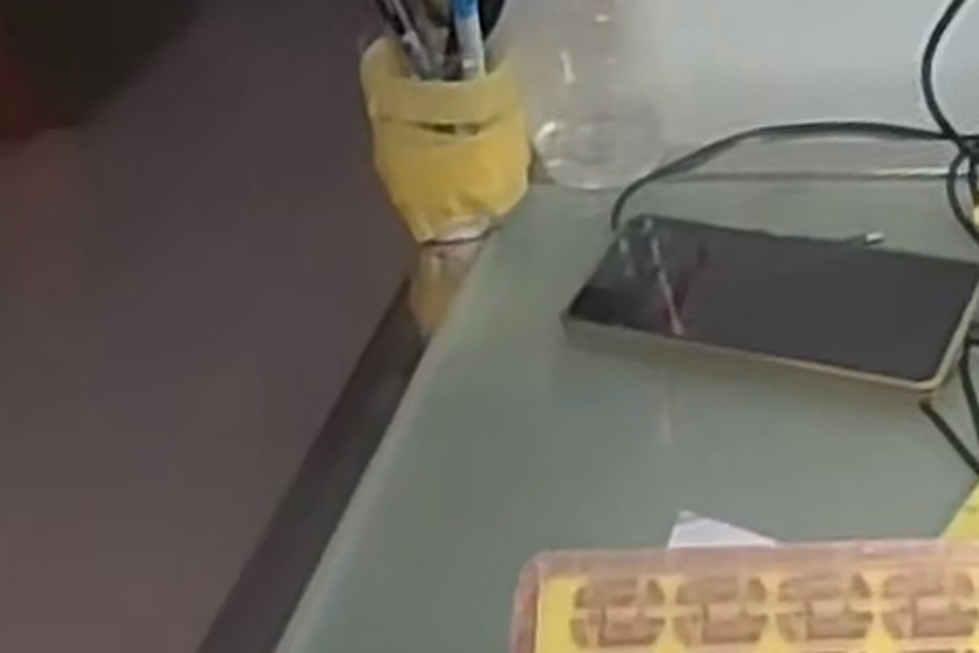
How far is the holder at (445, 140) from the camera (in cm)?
68.7
